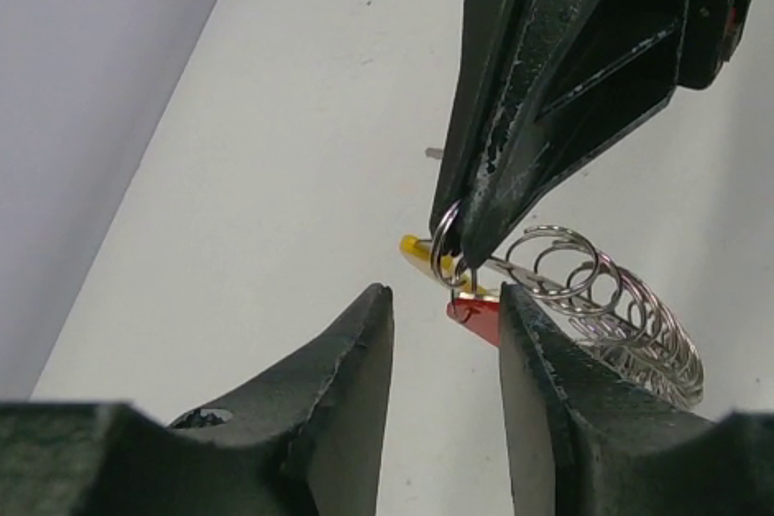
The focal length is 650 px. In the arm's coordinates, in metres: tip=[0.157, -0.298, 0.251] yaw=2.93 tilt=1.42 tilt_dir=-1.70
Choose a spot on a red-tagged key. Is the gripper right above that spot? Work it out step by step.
Red-tagged key: at (470, 311)
Where the gripper would land: (668, 457)
Error right in the picture ≈ -0.004 m
Error up in the picture ≈ 0.004 m
Picture right, in the arm's axes = (cos(yaw), sin(yaw)) = (cos(2.93), sin(2.93)) = (-0.978, 0.210)
Picture up, in the arm's axes = (-sin(yaw), cos(yaw)) = (-0.210, -0.978)
Move = error right × picture right + error up × picture up = -0.004 × (-0.978, 0.210) + 0.004 × (-0.210, -0.978) = (0.003, -0.005) m
Target = tip + move = (0.157, -0.298) + (0.003, -0.005) = (0.160, -0.303) m
Distance to move = √(0.003² + (-0.005)²) = 0.006 m
Lined up (within 0.02 m)? 0.006 < 0.02, so yes
